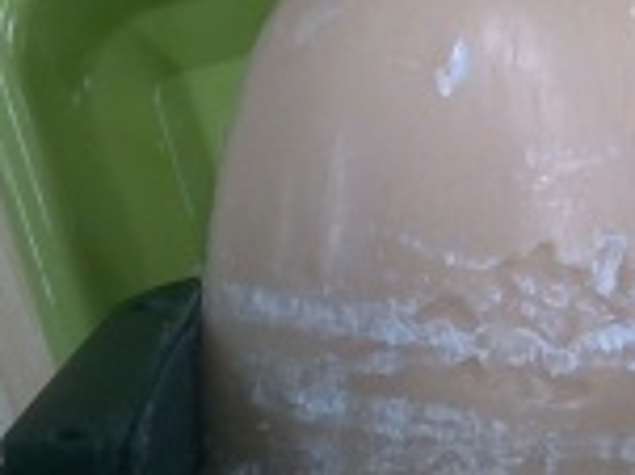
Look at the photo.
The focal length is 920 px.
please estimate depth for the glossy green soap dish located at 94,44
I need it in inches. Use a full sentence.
Looking through the camera, the glossy green soap dish located at 94,44 is about 4.9 inches away.
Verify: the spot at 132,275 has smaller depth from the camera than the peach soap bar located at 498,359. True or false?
False.
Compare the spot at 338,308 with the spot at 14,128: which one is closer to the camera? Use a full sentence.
The nearer to the camera, of the spot at 338,308 and the spot at 14,128, is the spot at 338,308.
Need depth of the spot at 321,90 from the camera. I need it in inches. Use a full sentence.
The spot at 321,90 lies at roughly 2.9 inches from the camera.
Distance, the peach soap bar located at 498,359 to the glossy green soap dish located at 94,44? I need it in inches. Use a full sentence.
The segment joining the peach soap bar located at 498,359 and the glossy green soap dish located at 94,44 has a length of 3.0 inches.
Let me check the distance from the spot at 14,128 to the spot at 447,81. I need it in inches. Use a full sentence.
The distance from the spot at 14,128 to the spot at 447,81 is 2.3 inches.
